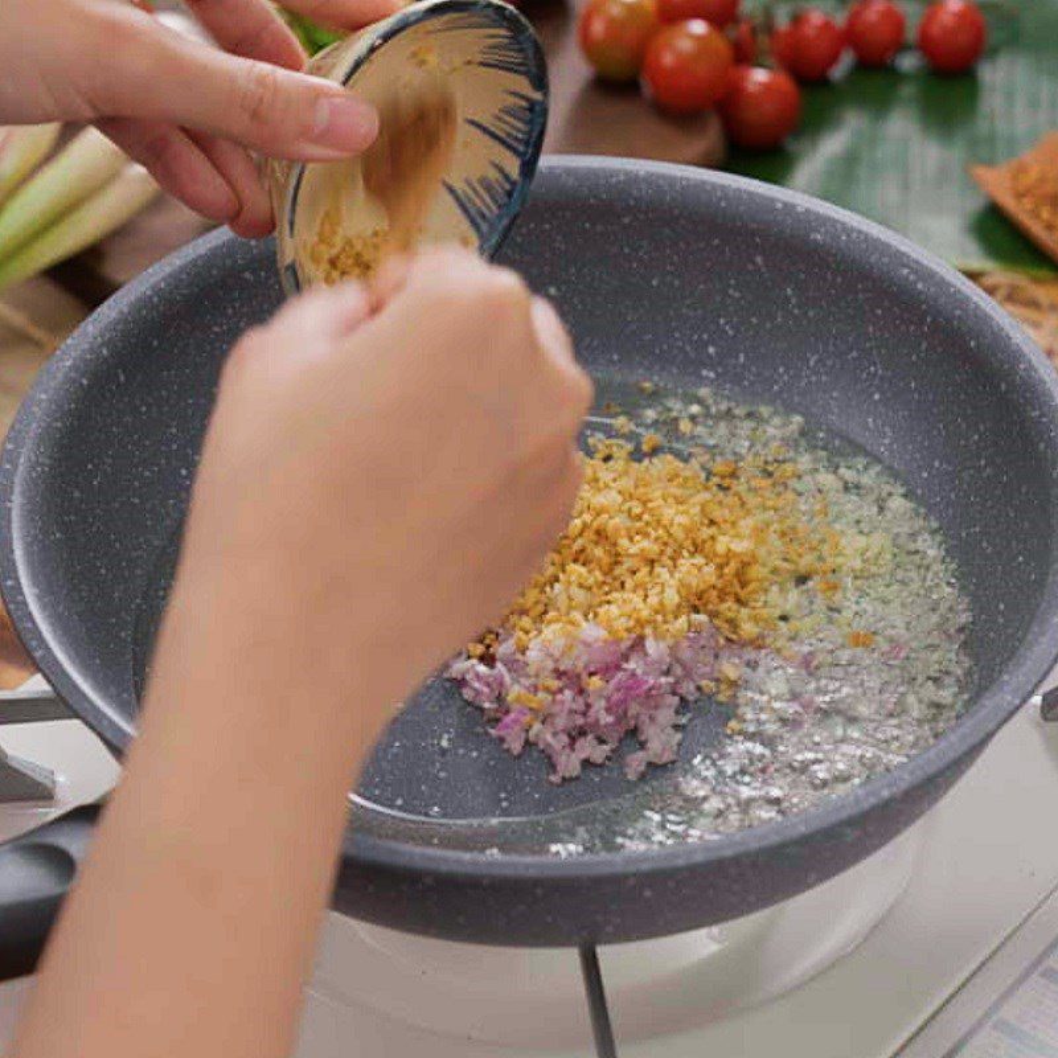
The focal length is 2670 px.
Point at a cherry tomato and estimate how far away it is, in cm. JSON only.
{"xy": [688, 66], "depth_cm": 77.6}
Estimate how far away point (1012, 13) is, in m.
0.89
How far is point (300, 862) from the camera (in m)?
0.35
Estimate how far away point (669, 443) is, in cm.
56.9
